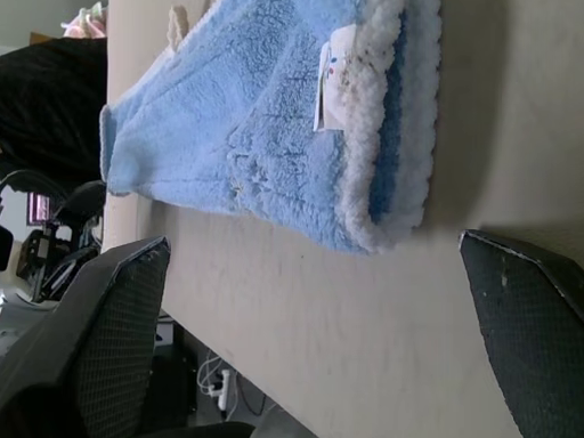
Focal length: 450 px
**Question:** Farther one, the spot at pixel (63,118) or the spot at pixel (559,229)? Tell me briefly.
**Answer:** The spot at pixel (63,118) is further away.

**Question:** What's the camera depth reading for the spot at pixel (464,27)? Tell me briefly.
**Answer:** Estimated at 100 millimetres.

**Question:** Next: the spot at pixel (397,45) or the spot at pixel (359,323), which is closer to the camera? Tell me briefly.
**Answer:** The spot at pixel (397,45) is closest.

